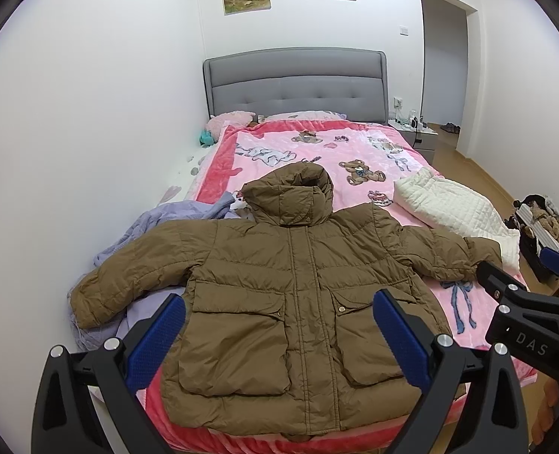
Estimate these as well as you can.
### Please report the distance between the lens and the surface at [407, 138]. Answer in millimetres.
1645 millimetres

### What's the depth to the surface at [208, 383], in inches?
11.8 inches

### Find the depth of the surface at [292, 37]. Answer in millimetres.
1428 millimetres

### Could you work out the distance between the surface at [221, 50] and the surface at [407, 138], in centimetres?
175.5 centimetres

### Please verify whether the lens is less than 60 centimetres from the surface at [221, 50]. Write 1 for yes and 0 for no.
0

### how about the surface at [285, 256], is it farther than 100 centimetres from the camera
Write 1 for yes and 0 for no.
0

